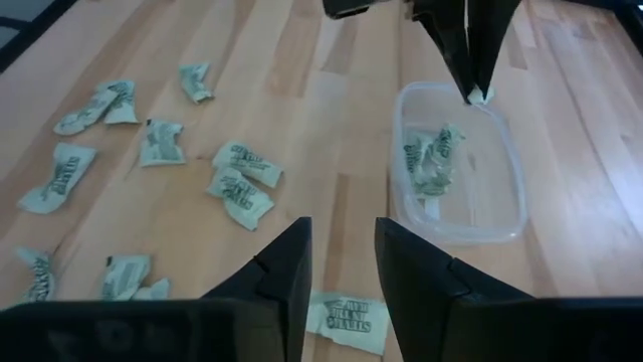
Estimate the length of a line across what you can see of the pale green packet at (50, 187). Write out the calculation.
Physical span ≈ 5.8 cm
Edge pixels: (34, 212), (79, 146)
Span in pixels = sqrt((79 - 34)^2 + (212 - 146)^2) = 80 px
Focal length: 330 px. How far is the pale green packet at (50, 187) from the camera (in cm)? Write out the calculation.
Depth = focal length * physical span / span in pixels = 330 * 5.8 / 80 = 23.9 cm
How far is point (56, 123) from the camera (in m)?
0.272
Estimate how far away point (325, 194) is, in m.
0.270
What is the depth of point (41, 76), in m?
0.296
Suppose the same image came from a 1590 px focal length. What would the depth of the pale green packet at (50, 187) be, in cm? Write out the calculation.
Depth = focal length * physical span / span in pixels = 1590 * 5.8 / 80 = 115.3 cm
